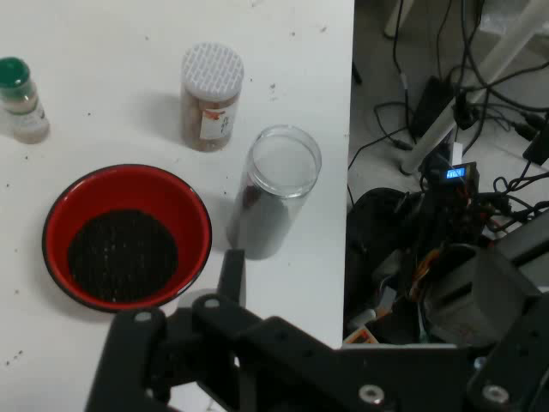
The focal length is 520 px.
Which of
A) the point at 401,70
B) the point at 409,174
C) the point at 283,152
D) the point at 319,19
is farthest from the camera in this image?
the point at 401,70

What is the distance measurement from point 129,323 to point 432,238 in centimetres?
86.0

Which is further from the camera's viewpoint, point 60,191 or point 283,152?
point 60,191

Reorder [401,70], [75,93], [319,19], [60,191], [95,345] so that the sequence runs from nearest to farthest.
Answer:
[95,345]
[60,191]
[75,93]
[319,19]
[401,70]

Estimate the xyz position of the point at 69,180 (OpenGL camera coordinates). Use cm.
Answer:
(-22.9, 2.8, -58.1)

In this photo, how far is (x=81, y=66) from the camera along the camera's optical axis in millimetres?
646

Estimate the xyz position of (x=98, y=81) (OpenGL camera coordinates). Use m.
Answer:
(-0.217, 0.152, -0.641)

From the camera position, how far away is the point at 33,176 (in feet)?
1.887

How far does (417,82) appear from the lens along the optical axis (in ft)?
4.840

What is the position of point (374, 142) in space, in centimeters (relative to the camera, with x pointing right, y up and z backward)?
(26.2, 16.7, -136.7)

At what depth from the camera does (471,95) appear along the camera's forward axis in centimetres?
86.6

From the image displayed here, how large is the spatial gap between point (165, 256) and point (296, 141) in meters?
0.204

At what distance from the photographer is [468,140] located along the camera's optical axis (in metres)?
1.422

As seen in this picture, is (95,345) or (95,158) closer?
(95,345)

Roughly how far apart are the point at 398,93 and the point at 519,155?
14.85 inches

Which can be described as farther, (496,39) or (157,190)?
(496,39)

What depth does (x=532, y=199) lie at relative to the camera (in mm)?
1444

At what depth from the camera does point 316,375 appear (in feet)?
0.329

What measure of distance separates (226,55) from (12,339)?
13.84 inches

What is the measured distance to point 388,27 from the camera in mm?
1509

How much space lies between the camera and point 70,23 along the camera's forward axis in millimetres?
669

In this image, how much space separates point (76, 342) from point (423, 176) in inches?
40.00

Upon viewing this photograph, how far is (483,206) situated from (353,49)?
766mm
